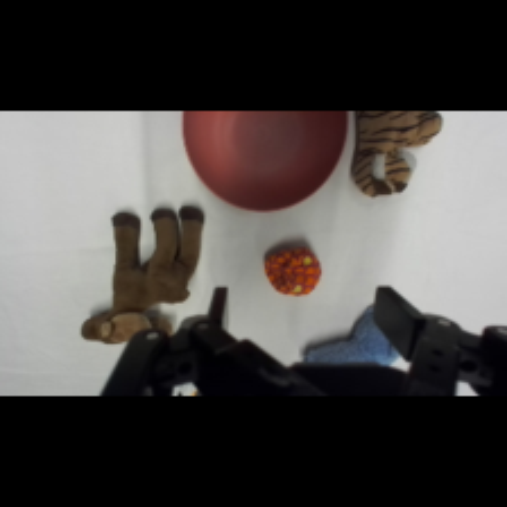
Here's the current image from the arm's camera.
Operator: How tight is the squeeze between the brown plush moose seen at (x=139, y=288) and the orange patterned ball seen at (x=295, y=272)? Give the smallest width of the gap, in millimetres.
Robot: 90 millimeters.
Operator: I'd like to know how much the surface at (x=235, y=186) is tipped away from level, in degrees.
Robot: 59 degrees.
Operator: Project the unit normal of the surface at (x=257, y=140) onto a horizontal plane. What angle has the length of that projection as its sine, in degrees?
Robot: 2 degrees.
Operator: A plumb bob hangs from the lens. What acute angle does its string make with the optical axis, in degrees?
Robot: 19 degrees.
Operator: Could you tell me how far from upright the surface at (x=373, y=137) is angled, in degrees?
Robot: 34 degrees.
